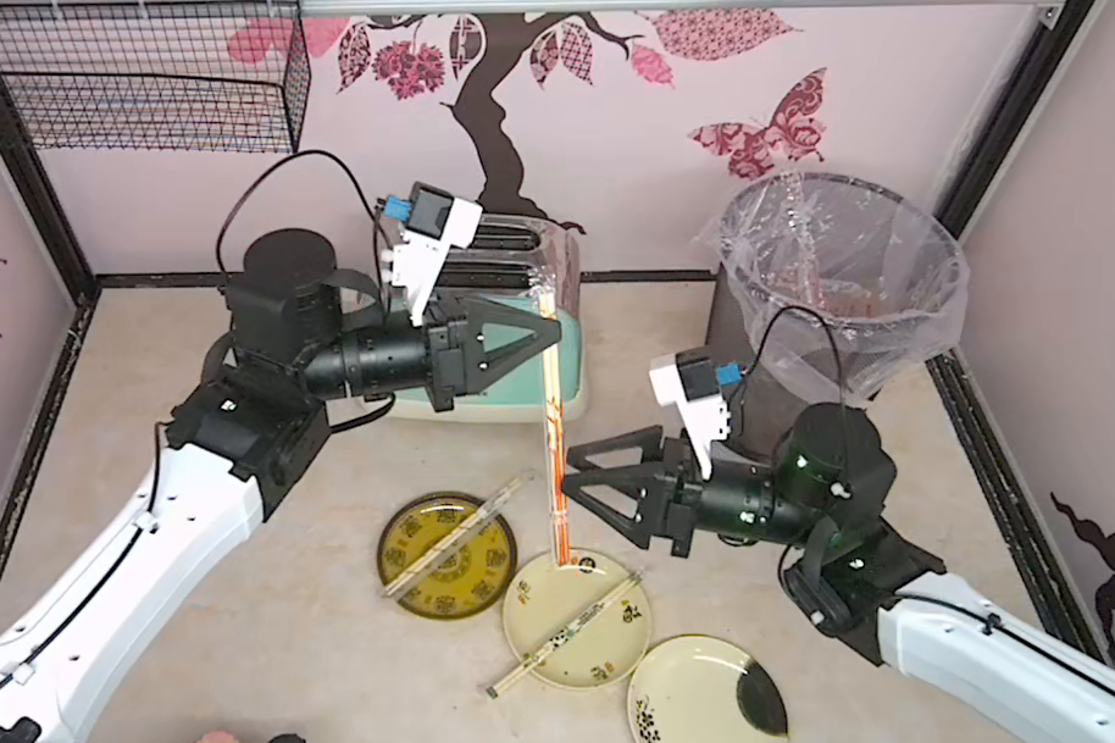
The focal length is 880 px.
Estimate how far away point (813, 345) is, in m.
0.841
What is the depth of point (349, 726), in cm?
85.9
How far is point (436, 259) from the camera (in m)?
0.596
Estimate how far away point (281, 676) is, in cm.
89.8
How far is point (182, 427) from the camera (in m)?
0.544
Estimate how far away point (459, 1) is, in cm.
95.0
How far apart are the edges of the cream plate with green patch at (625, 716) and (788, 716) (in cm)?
15.4
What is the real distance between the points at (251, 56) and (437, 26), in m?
0.209
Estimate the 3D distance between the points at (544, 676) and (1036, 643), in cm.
45.7
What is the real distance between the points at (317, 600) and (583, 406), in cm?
38.0
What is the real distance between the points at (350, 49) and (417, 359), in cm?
55.4
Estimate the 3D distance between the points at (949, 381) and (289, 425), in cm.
97.4
